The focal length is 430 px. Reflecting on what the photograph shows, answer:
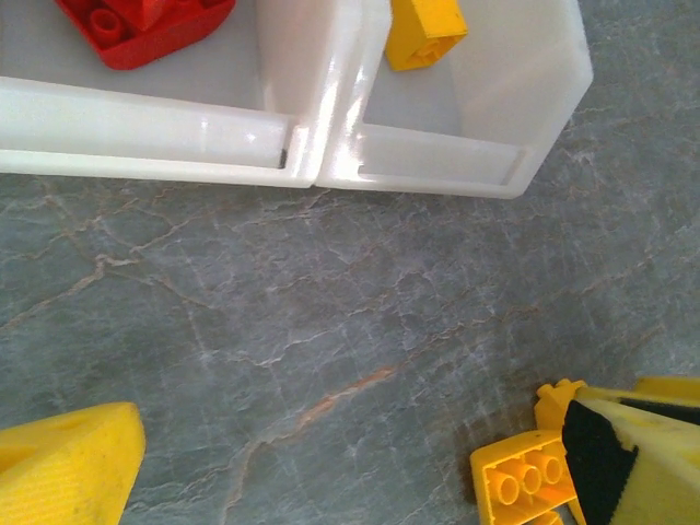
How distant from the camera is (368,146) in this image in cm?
17.4

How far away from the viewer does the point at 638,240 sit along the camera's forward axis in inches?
12.81

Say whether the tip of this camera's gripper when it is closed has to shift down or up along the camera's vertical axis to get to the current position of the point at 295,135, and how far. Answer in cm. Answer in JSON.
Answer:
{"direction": "up", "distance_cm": 8.2}

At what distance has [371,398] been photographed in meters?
0.203

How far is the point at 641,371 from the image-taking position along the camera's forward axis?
299mm

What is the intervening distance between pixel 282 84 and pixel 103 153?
0.253ft

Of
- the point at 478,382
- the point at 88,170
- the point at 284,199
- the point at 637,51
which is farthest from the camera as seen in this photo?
the point at 637,51

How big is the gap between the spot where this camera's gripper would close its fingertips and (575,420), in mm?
47

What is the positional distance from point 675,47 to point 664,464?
49.9 centimetres

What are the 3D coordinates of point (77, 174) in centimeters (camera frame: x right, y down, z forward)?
(-8.8, -2.9, 14.1)

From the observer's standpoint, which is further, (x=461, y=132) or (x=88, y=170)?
(x=461, y=132)

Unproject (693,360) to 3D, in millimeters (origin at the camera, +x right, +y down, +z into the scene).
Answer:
(270, 75, 330)

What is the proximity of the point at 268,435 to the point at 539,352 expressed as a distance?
17.0 centimetres

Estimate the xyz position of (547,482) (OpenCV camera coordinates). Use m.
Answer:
(0.104, 0.112, 0.218)

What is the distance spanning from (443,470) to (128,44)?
0.233 m

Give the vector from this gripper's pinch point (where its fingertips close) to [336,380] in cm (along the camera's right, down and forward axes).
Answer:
(-0.5, 1.9, 10.3)

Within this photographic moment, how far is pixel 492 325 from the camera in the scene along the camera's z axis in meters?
0.245

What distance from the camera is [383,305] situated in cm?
21.5

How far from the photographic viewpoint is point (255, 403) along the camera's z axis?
0.179m

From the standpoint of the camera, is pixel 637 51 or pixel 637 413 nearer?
pixel 637 413

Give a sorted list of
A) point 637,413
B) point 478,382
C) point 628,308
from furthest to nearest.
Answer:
1. point 628,308
2. point 478,382
3. point 637,413

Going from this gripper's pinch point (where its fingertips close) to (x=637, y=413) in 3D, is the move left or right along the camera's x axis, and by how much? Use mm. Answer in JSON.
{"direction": "right", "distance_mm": 56}

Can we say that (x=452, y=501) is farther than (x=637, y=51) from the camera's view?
No

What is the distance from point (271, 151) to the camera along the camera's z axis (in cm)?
16.1

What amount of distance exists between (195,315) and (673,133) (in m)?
0.431

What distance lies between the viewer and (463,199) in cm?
25.1
